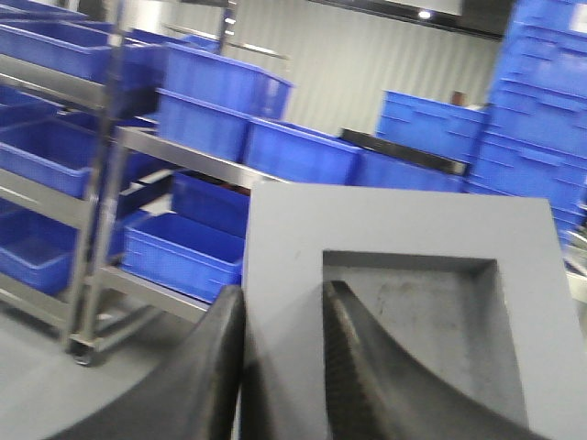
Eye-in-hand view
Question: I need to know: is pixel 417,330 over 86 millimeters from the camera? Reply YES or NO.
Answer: YES.

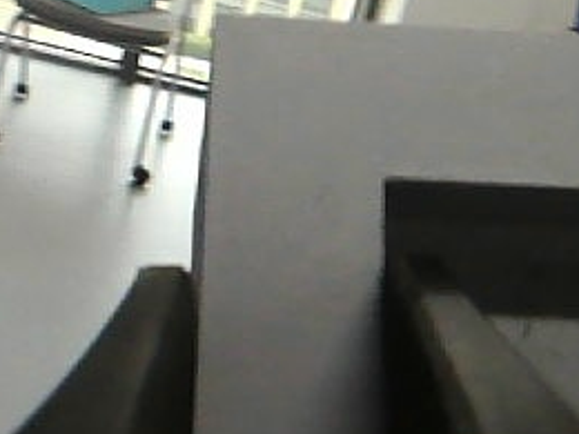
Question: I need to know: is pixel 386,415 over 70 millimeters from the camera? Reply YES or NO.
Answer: YES.

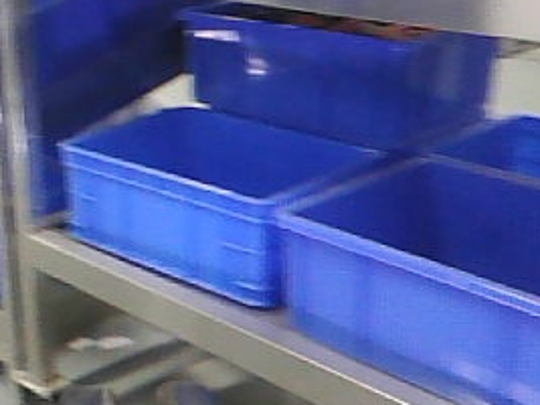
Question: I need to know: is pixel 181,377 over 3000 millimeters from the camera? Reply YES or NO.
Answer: NO.

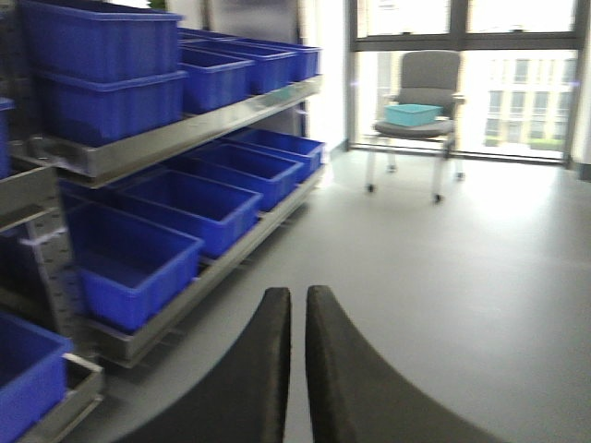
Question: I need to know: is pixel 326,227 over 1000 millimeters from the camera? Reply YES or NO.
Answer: YES.

